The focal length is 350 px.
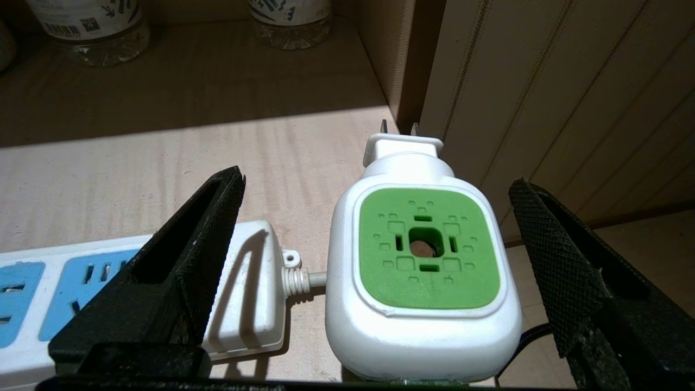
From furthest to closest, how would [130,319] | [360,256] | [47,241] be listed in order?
1. [47,241]
2. [360,256]
3. [130,319]

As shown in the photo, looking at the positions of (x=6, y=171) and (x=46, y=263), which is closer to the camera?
(x=46, y=263)

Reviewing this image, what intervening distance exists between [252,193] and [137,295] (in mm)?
146

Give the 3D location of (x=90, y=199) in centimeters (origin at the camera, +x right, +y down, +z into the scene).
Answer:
(-15.6, 0.1, 20.6)

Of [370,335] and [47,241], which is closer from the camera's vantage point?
[370,335]

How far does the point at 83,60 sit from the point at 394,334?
33.4cm

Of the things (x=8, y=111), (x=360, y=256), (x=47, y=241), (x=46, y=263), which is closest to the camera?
(x=360, y=256)

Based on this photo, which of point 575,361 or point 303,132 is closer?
point 575,361

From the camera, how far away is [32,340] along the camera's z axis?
12.9cm

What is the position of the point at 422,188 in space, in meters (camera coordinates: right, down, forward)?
(0.022, -0.003, 0.105)

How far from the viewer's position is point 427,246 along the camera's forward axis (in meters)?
0.100

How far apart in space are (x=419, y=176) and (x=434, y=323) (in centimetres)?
4.6

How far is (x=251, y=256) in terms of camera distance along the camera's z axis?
0.155 m

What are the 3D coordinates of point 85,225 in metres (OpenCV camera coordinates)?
(-0.151, 0.016, 0.195)

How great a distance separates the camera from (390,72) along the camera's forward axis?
0.249m

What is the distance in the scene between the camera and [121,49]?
283mm

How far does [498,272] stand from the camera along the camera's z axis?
3.54 inches

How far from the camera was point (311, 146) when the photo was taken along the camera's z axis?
0.776 ft

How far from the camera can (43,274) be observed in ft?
0.477

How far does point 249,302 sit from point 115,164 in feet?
0.496

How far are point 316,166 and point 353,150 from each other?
0.093 feet

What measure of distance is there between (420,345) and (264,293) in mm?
83

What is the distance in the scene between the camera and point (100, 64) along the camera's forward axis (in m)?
0.283
